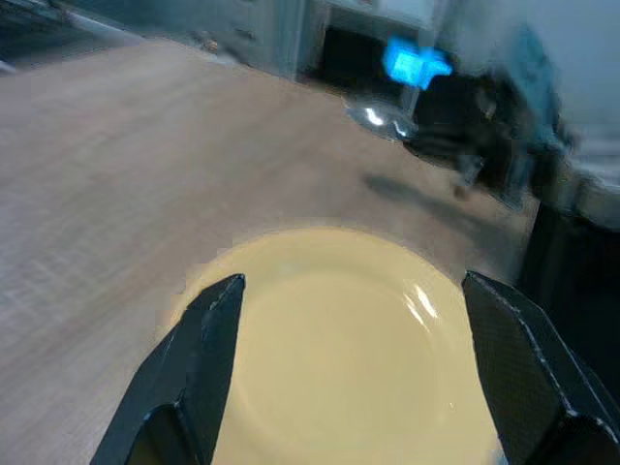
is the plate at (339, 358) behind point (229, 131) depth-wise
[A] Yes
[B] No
[B] No
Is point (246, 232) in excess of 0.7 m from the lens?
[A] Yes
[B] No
[B] No
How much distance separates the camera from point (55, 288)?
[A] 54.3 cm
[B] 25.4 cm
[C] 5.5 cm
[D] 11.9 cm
[B] 25.4 cm
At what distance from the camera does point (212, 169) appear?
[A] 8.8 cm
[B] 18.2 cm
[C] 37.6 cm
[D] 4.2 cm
[C] 37.6 cm
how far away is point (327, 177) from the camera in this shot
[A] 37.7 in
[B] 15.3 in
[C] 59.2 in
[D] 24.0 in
[B] 15.3 in
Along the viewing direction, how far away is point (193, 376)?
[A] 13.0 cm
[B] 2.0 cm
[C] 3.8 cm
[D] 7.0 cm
[D] 7.0 cm
